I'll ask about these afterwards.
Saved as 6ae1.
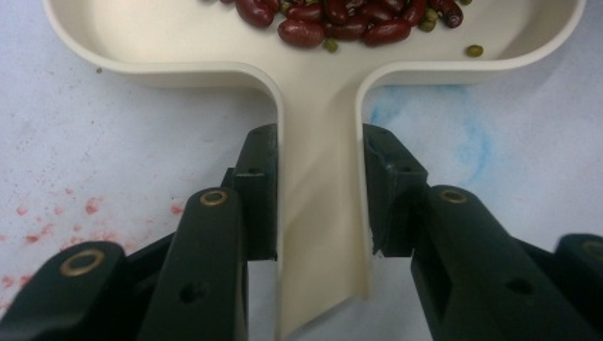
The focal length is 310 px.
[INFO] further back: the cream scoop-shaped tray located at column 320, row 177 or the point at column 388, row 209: cream scoop-shaped tray located at column 320, row 177
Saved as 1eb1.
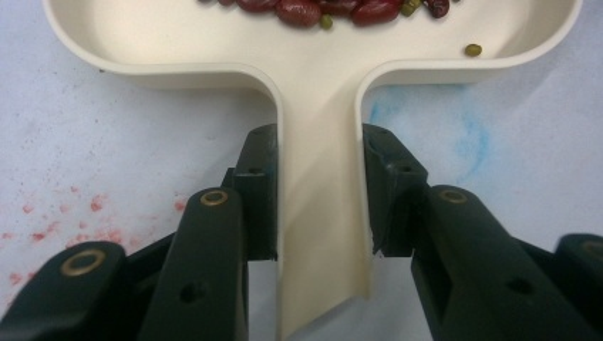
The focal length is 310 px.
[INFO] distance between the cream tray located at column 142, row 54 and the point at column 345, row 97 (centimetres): 7.3
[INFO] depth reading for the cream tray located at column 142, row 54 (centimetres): 10.8
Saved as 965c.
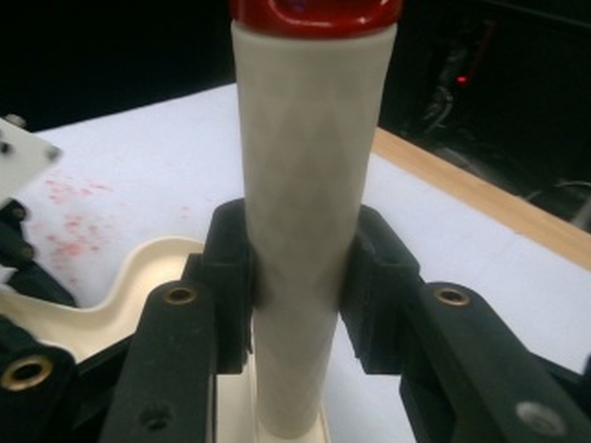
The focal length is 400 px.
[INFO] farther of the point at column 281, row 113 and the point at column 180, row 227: point at column 180, row 227
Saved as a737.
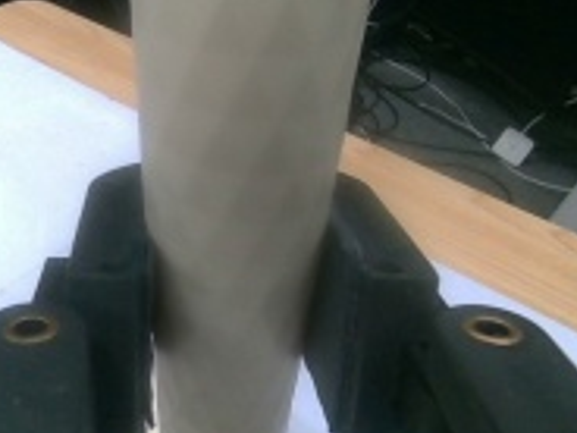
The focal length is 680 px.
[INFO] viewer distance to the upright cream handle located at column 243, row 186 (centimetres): 7.5
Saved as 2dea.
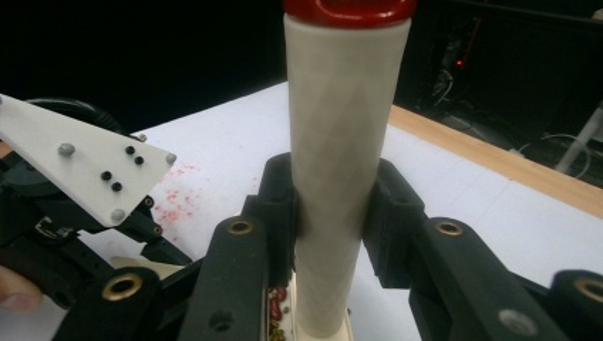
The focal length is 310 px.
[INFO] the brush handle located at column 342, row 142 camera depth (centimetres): 7.0
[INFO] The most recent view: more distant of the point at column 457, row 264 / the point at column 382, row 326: point at column 382, row 326
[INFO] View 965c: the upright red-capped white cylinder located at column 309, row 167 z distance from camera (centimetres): 6.8
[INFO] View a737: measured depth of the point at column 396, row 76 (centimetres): 194.8
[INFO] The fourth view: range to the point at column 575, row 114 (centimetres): 166.0
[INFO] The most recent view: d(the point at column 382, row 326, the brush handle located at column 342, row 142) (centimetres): 20.5
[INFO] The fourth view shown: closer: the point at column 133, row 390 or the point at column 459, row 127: point at column 133, row 390
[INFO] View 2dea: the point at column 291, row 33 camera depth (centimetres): 6.1
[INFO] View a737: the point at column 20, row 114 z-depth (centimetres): 38.6
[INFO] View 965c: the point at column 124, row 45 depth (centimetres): 96.8
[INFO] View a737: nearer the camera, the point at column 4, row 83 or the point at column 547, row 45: point at column 4, row 83
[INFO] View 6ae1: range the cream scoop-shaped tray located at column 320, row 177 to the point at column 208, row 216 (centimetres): 4.5
